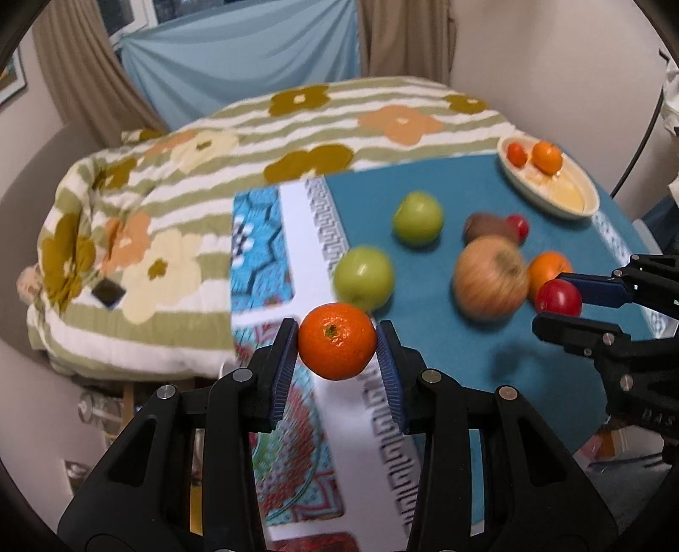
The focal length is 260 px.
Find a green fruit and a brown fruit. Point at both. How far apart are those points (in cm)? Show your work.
Green fruit: pixel (364, 274), depth ~ 19.8 cm
Brown fruit: pixel (479, 225), depth ~ 23.6 cm
Difference across the image ~ 13.2 cm
Depth difference = 23.6 - 19.8 = 3.8 cm
Distance = sqrt(difference across the image**2 + depth difference**2) = sqrt(13.2**2 + 3.8**2) = 13.7 cm
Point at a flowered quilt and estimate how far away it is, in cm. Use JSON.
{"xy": [140, 215], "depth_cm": 65.6}
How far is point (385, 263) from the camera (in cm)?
20.7
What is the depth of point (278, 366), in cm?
8.5
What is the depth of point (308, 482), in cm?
14.4
